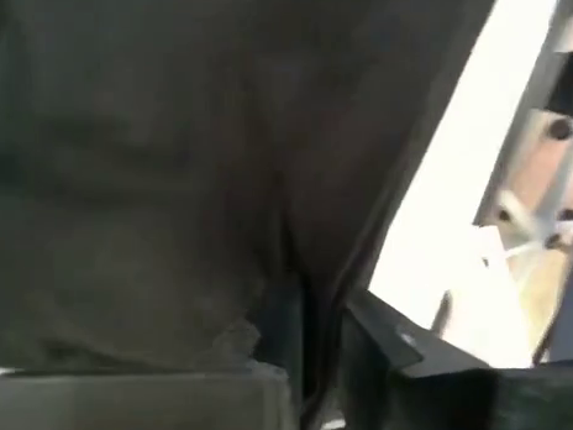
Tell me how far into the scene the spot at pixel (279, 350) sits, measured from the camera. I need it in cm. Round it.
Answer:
The spot at pixel (279, 350) appears at a camera distance of 6 cm.
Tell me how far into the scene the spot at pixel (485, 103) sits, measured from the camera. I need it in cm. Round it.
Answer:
The spot at pixel (485, 103) appears at a camera distance of 17 cm.
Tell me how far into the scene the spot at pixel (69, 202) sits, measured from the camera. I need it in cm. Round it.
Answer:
The spot at pixel (69, 202) appears at a camera distance of 14 cm.
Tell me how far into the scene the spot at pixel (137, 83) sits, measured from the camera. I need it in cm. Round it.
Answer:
The spot at pixel (137, 83) appears at a camera distance of 13 cm.
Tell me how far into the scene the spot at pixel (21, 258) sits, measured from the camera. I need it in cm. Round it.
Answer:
The spot at pixel (21, 258) appears at a camera distance of 14 cm.
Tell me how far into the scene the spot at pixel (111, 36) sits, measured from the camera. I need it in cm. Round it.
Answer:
The spot at pixel (111, 36) appears at a camera distance of 12 cm.
